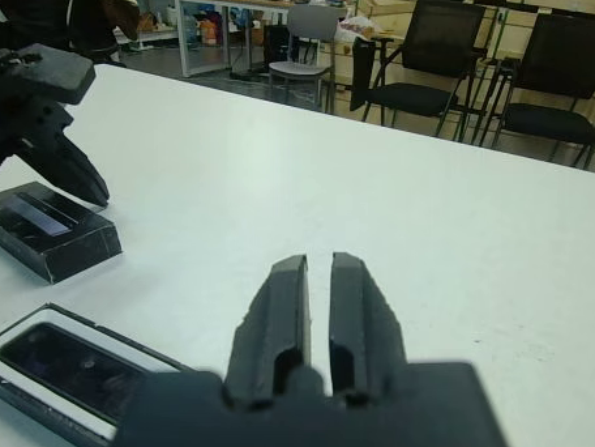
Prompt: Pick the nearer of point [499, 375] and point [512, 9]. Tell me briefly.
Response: Measured from the camera, the closer of point [499, 375] and point [512, 9] is point [499, 375].

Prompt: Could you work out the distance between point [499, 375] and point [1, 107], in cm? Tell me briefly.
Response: Point [1, 107] lies at a distance from point [499, 375] of about 36.9 cm.

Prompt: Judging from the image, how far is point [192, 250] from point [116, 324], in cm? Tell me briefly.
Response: The vector from point [192, 250] to point [116, 324] has a length of 9.0 cm.

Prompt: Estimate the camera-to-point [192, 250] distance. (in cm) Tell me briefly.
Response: Point [192, 250] sits 31.6 cm from the camera.

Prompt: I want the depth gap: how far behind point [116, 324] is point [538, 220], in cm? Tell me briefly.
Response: Point [538, 220] is farther from the camera than point [116, 324] by 14.6 cm.

